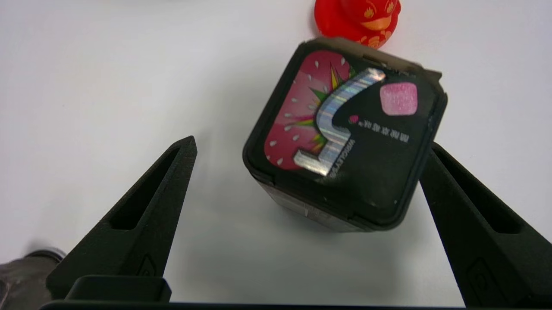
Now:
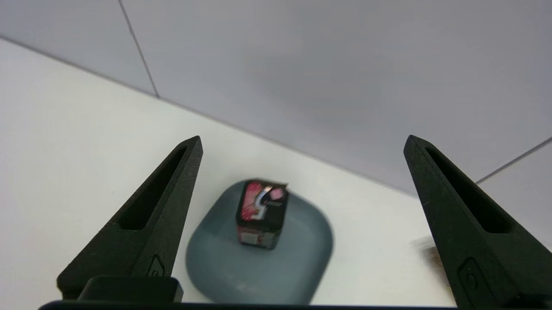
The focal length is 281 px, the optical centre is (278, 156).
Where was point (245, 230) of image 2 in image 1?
moved
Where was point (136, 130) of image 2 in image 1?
out of view
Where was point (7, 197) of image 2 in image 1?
out of view
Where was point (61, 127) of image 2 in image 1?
out of view
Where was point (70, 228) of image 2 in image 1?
out of view
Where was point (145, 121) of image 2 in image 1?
out of view
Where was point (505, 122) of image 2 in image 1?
out of view
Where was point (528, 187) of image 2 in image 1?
out of view
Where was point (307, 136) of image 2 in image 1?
out of view
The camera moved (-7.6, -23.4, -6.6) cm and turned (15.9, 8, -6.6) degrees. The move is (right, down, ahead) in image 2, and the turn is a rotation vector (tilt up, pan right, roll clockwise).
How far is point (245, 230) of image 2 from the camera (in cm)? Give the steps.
Match in image 1: it moved, so can't triangulate
Estimated depth ~ 24.9 cm
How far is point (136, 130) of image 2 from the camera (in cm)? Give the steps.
Match in image 1: out of view, so can't triangulate
Estimated depth ~ 38.3 cm
